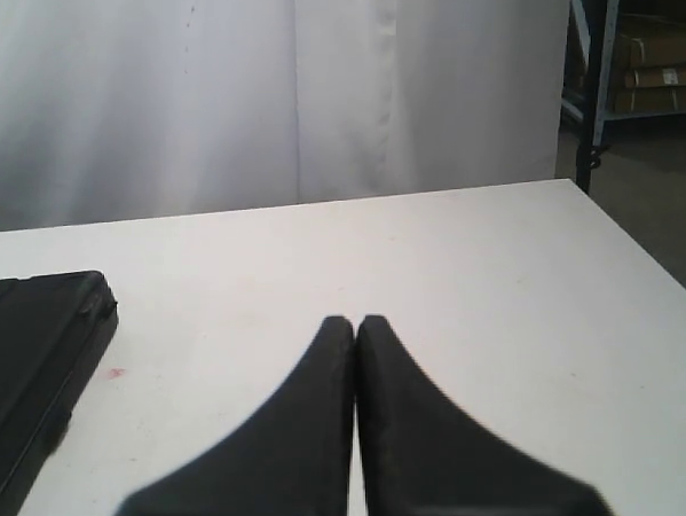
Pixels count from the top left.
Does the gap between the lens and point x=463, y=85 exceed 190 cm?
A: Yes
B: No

B: No

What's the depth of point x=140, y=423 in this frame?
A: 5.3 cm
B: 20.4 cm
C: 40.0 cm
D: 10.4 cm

C: 40.0 cm

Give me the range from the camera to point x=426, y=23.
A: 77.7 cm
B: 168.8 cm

A: 77.7 cm

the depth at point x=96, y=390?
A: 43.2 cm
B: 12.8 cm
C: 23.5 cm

A: 43.2 cm

